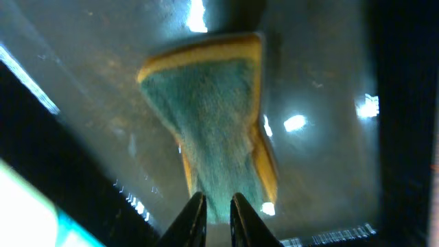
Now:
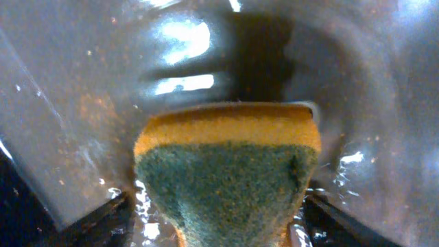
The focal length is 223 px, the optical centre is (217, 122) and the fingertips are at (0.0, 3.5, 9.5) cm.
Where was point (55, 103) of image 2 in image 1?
[75, 69]
